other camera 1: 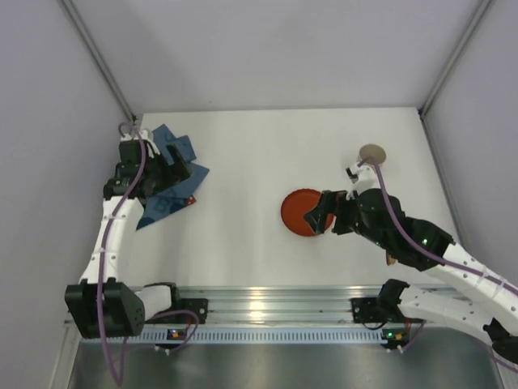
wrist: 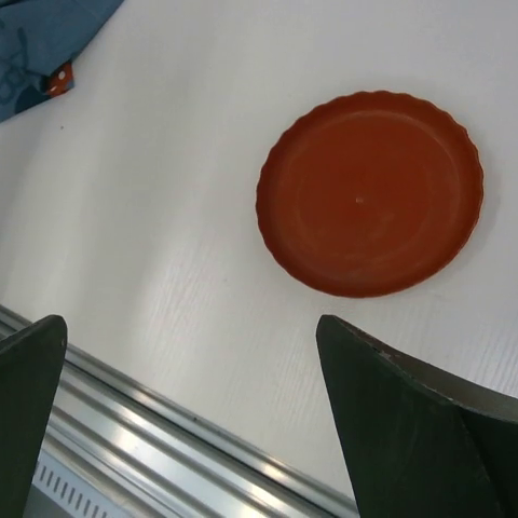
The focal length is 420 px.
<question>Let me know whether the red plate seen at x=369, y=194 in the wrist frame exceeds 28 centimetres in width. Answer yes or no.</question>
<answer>No.</answer>
